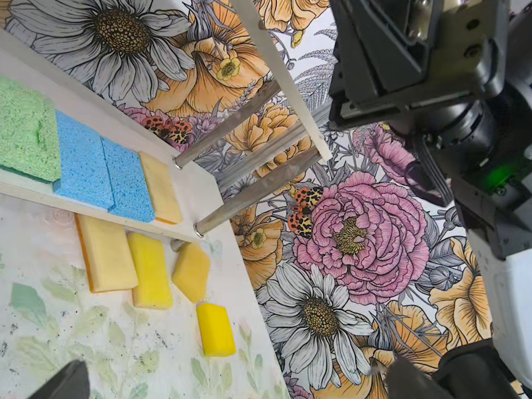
Which side of the gripper, from the camera's view, would a correct description put the pale yellow sponge seen at (109, 264) on, right or left?
left
Someone named the side of the pale yellow sponge seen at (109, 264) that the light green sponge seen at (24, 112) is on and got it right. Which side did they name, left or right?
left
Which half of the photo should I crop off to remove the light green sponge seen at (24, 112), right or left?
left
